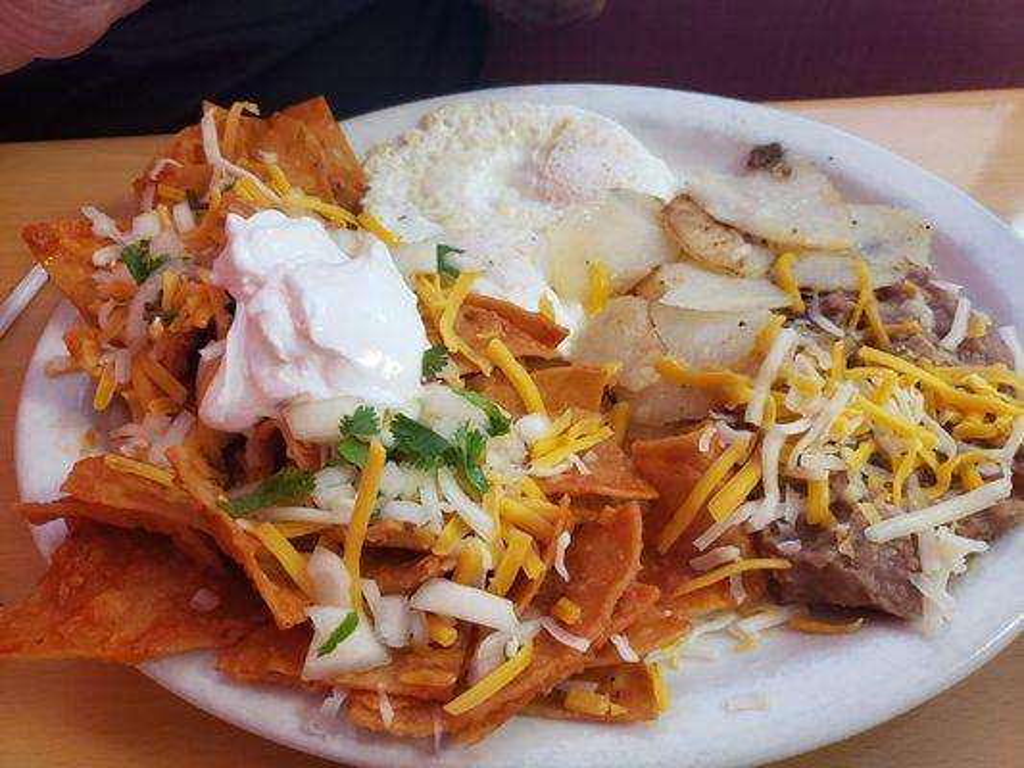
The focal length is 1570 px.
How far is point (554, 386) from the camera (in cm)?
44.9
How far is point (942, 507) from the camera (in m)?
0.417
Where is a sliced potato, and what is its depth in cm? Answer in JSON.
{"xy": [779, 204], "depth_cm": 51.5}
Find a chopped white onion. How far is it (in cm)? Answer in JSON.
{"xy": [465, 603], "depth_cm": 39.1}
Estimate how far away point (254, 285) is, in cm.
42.3
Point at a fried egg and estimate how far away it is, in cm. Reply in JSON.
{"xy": [506, 168], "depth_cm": 56.8}
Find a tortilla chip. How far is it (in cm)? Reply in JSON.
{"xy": [596, 603], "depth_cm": 39.6}
